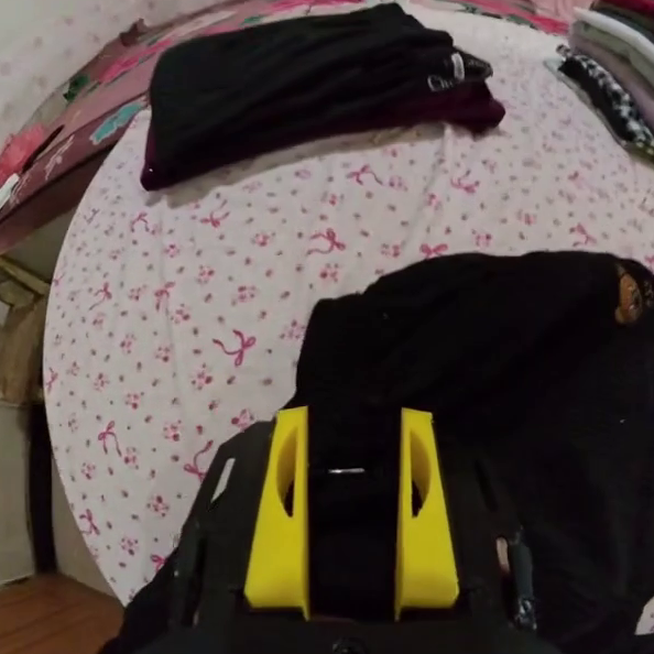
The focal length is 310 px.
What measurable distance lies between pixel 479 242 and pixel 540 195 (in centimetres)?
10.5

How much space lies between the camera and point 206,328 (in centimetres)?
25.2

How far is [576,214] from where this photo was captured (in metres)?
0.247

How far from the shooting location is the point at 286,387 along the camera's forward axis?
0.219 meters

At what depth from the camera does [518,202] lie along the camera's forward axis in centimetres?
25.7

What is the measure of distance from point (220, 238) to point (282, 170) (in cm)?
9.5

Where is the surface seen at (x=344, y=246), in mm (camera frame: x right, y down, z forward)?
(13, -67, 259)

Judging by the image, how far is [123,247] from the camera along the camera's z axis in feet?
1.041

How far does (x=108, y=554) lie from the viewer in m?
0.191

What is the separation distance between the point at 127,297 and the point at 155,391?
0.370 ft

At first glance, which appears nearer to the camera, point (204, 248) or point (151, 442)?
point (151, 442)

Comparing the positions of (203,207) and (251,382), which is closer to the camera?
(251,382)

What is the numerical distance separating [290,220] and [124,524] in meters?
0.303

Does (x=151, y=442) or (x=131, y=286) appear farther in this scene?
(x=131, y=286)

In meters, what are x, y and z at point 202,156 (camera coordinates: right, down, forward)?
(-0.129, -0.183, 0.298)

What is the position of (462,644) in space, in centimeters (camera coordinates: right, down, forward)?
(2.4, 5.4, 3.1)

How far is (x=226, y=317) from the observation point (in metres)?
0.252

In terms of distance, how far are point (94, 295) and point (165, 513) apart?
24.9 cm

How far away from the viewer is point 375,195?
0.905 ft

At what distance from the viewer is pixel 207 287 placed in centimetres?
26.7

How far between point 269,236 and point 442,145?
0.662ft
